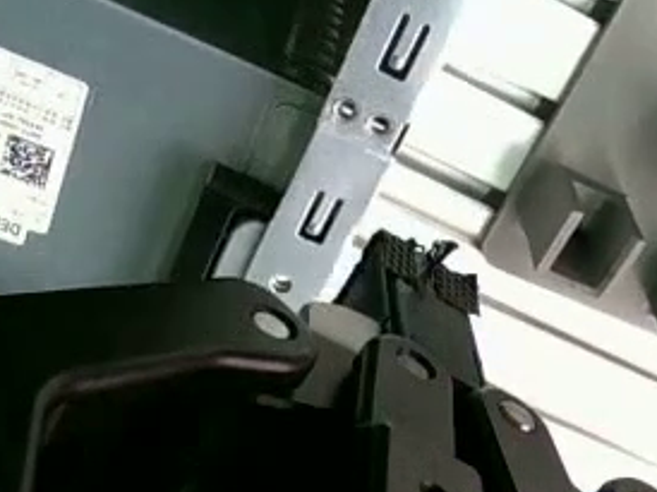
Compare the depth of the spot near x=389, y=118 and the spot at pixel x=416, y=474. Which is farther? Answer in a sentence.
The spot near x=389, y=118 is the more distant one.
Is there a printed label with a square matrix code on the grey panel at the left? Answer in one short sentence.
Yes, a label with a square matrix code is on the grey panel.
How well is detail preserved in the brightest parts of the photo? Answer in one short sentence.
The brightest parts are overexposed and look washed out.
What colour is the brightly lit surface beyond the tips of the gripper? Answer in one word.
White
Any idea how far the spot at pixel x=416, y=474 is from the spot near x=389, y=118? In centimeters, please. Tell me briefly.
Estimated: 10.1 cm.
